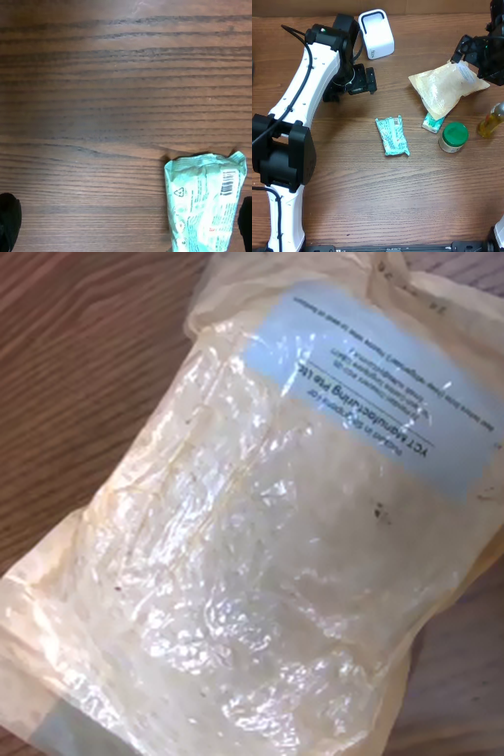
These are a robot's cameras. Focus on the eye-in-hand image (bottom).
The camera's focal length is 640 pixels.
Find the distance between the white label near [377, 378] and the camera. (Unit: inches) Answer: 7.3
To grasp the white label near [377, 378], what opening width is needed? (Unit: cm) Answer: 3.1
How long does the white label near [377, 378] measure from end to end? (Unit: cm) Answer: 7.6
